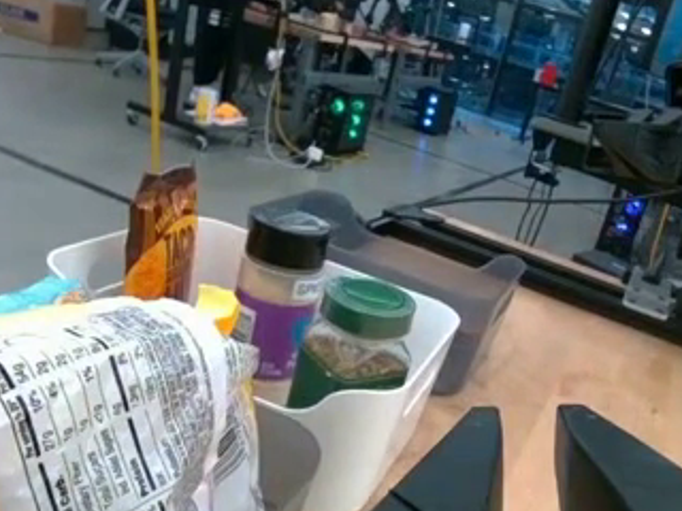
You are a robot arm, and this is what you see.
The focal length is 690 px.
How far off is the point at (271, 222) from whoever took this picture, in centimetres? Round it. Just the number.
39
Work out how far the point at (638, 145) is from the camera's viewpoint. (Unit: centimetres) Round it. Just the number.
54
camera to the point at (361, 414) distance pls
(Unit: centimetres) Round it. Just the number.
31
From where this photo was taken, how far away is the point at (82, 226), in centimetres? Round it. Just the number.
297
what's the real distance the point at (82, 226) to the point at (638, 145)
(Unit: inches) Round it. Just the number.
107
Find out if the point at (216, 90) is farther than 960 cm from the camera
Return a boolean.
False
